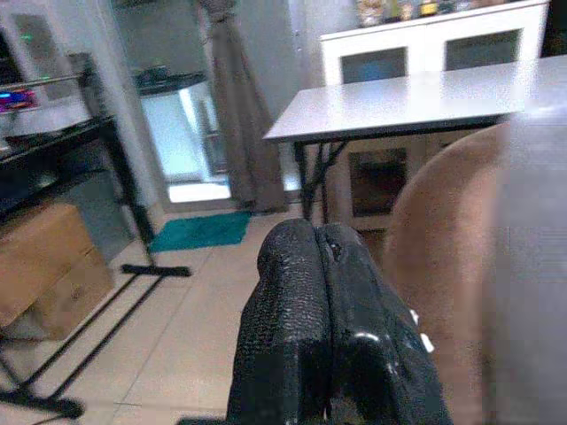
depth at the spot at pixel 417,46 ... 119.8 cm
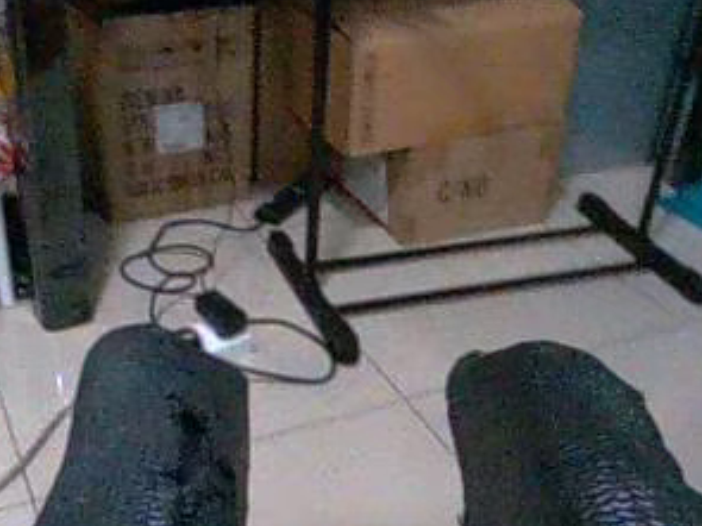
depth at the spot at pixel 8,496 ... 117.7 cm
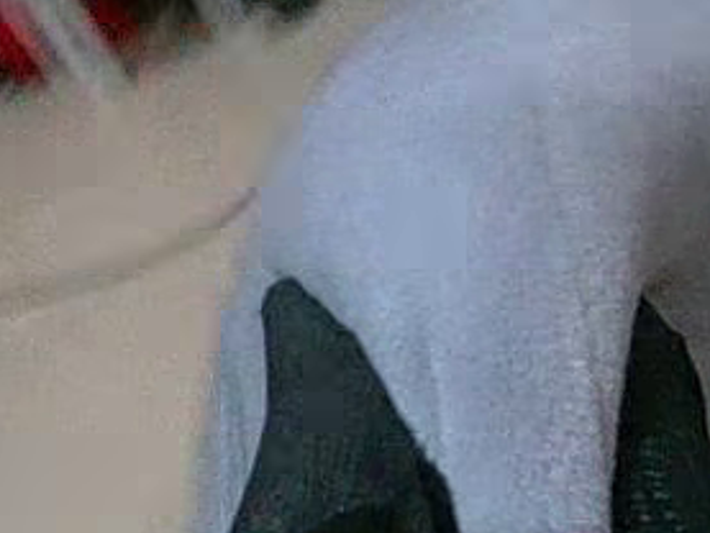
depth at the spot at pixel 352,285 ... 7.8 cm
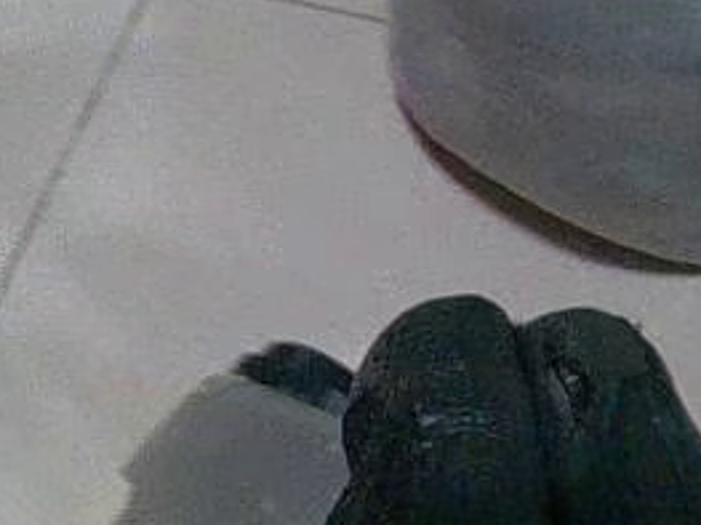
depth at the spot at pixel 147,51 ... 77.2 cm
